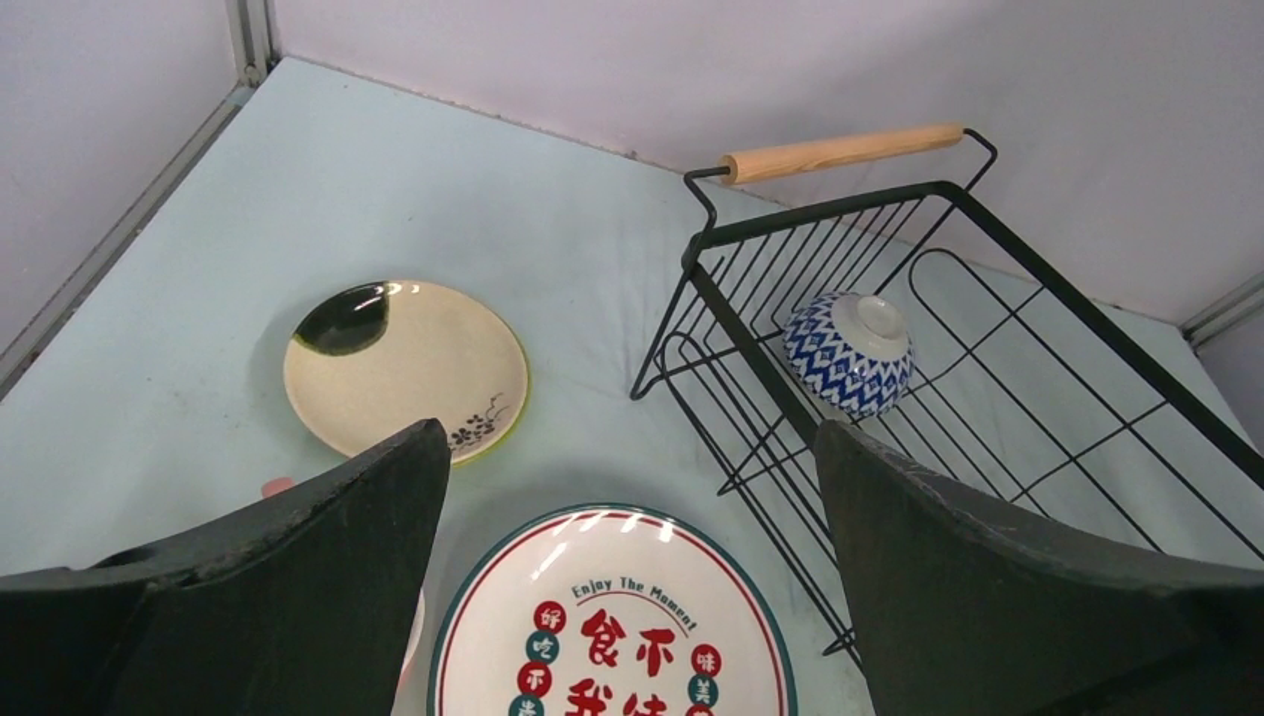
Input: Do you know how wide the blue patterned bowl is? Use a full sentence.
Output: The blue patterned bowl is approximately 0.103 m in width.
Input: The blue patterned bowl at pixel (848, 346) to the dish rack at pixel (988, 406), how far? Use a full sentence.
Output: In the real scene, the blue patterned bowl at pixel (848, 346) and the dish rack at pixel (988, 406) are separated by 0.209 m, point to point.
